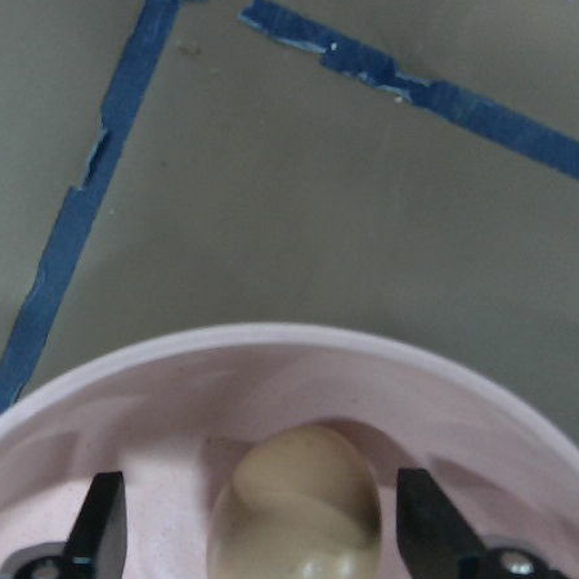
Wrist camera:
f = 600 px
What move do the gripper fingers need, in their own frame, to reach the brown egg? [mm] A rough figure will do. 9 mm to the right, then 2 mm down, then 9 mm back.
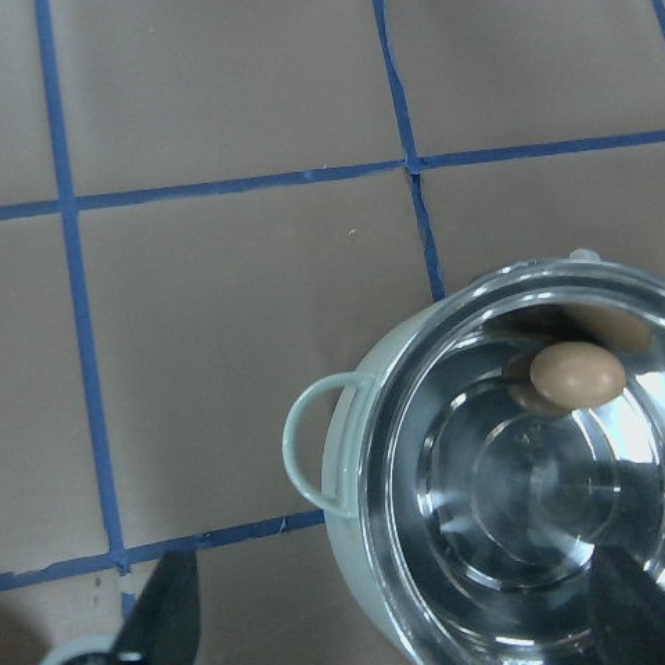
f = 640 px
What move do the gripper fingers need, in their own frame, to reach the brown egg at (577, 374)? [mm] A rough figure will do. 134 mm to the right, then 8 mm up, then 237 mm forward.
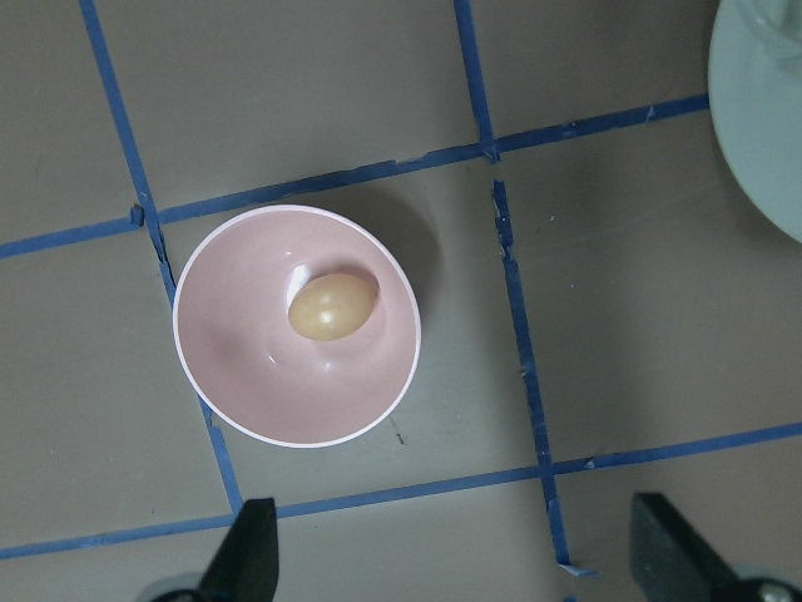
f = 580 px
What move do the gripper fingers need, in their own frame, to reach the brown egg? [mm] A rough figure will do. 57 mm to the left, then 34 mm up, then 216 mm forward.
